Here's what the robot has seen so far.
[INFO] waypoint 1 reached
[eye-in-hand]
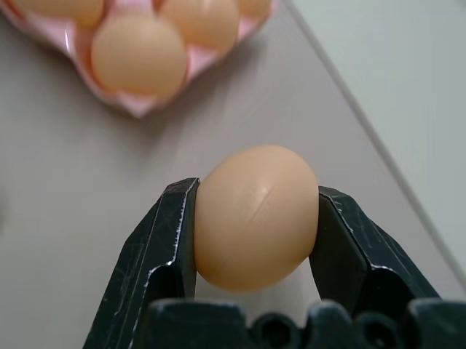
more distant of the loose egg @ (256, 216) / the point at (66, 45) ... The point at (66, 45)
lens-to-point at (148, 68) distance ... 4.7 in
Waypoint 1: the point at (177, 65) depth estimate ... 5.0 in
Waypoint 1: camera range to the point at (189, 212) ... 3.1 in
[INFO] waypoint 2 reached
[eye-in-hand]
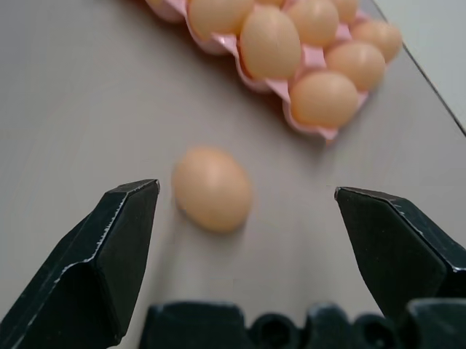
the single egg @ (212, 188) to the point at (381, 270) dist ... 3.2 in
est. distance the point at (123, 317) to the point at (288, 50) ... 6.7 in
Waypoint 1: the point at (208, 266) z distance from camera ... 3.1 in
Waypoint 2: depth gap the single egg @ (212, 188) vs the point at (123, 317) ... 2.8 in
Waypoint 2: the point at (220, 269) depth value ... 5.8 in
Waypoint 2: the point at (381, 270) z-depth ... 3.0 in
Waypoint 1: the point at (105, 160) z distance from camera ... 5.2 in
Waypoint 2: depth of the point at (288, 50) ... 7.1 in
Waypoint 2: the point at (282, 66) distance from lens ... 7.1 in
